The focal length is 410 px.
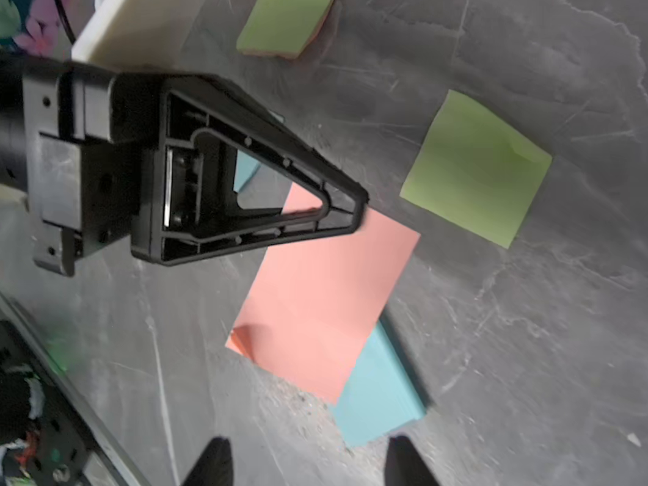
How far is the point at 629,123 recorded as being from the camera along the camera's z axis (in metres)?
0.235

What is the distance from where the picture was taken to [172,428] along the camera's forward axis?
0.341 meters

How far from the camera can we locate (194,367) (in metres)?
0.340

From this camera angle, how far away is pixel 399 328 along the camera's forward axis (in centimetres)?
27.5

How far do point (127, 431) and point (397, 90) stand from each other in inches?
13.83

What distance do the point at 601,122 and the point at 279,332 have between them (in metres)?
0.211

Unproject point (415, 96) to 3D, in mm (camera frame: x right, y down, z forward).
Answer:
(62, -95, 287)

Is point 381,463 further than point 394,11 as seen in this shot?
No

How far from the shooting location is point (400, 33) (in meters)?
0.297

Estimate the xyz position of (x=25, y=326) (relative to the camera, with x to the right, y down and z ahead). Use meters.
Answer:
(-0.340, 0.088, 0.446)

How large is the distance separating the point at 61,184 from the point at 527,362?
0.797 ft

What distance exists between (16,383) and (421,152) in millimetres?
426

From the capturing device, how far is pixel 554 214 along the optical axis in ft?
0.805

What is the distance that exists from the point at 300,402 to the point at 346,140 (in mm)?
181

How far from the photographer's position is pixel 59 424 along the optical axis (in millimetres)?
391

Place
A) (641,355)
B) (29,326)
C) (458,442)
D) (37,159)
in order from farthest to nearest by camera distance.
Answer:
(29,326) → (458,442) → (641,355) → (37,159)

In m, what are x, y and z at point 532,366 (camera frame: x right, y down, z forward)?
(0.115, 0.064, 0.241)

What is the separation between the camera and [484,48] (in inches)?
10.69

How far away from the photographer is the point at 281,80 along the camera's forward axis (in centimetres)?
33.7

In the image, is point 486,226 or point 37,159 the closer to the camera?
point 37,159

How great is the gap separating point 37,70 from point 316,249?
107mm

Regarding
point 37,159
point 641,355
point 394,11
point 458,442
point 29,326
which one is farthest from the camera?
point 29,326
